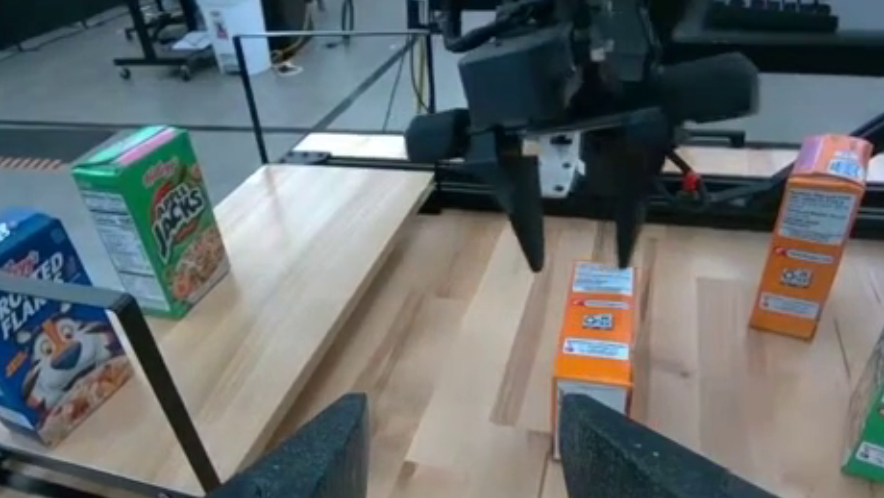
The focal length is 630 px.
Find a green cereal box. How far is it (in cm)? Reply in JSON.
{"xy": [137, 177], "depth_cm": 40.7}
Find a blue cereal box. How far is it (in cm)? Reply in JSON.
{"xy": [39, 352], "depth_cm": 35.1}
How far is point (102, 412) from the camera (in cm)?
39.3
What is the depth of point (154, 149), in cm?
41.7
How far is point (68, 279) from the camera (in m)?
0.359
